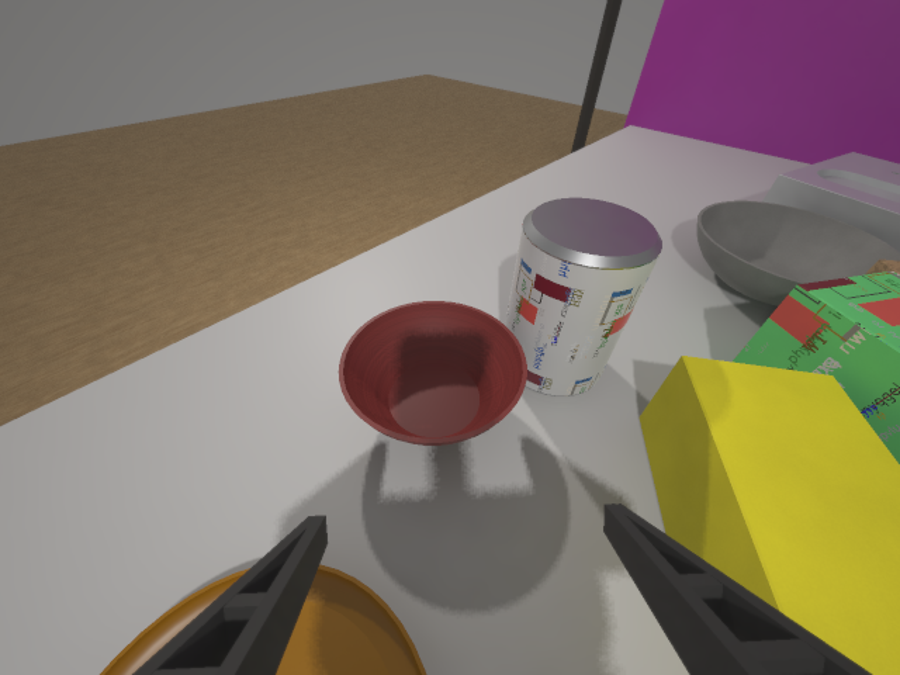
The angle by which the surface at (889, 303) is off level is 0 deg.
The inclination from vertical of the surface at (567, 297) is 0 deg.
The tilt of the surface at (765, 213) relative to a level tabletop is 66 deg.
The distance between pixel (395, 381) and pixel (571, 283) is 12.9 centimetres.
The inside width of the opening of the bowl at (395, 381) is 10.3 centimetres.
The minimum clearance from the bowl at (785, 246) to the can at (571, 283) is 13.6 centimetres.
